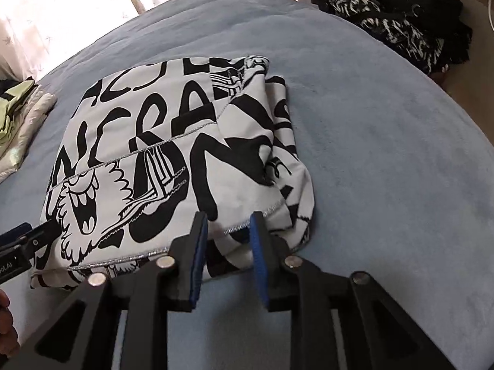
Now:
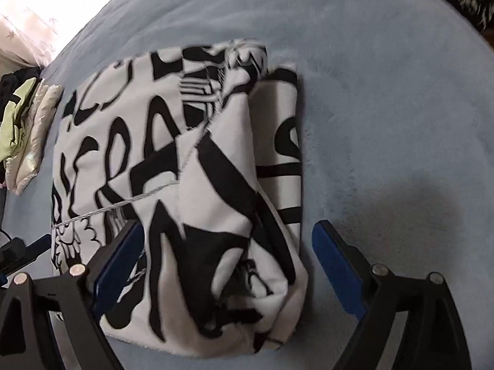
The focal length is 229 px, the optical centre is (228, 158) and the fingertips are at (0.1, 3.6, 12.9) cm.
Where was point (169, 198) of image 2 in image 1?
[210, 130]
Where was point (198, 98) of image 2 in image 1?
[223, 85]
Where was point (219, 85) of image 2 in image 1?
[238, 78]
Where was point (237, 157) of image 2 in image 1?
[263, 103]
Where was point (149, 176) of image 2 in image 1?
[189, 123]
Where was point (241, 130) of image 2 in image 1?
[264, 91]
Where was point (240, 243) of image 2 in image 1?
[269, 144]
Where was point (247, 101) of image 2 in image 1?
[264, 79]
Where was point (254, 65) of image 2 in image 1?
[265, 65]
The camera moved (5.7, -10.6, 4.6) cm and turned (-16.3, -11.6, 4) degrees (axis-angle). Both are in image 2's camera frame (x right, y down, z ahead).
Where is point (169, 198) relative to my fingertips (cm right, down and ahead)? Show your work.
In image 1: (210, 130)
Lens distortion: small
With the camera's turn undone = (210, 130) rotated by (16.3, 11.6, -4) degrees = (253, 59)
Shift in y = 59 - 198 = -139 px
Pixels from centre = 59 - 158 = -99 px
Depth = (focal length * move down - pixels from centre * move ahead) / shift = (229 * (-10.6) - (-99) * 4.6) / (-139) = (-2427.4 - (-455.4)) / (-139) = -1972 / (-139) = 14.2 cm
Right of the camera ~ -3.8 cm
Down from the camera ~ 2.6 cm
From the fingertips = (right, down, depth) - fingertips = (-3.8, 2.6, 14.2) - (0.1, 3.6, 12.9) = (-3.9, -1.0, 1.3) cm
Between the fingers? no
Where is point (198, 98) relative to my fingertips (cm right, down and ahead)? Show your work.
In image 1: (223, 85)
Lens distortion: small
With the camera's turn undone = (223, 85) rotated by (16.3, 11.6, -4) degrees = (264, 0)
Shift in y = 0 - 98 = -98 px
Pixels from centre = 0 - 158 = -158 px
Depth = (focal length * move down - pixels from centre * move ahead) / shift = (229 * (-10.6) - (-158) * 4.6) / (-98) = (-2427.4 - (-726.8)) / (-98) = -1700.6 / (-98) = 17.4 cm
Right of the camera ~ -2.3 cm
Down from the camera ~ -4.7 cm
From the fingertips = (right, down, depth) - fingertips = (-2.3, -4.7, 17.4) - (0.1, 3.6, 12.9) = (-2.4, -8.3, 4.5) cm
Between the fingers? no
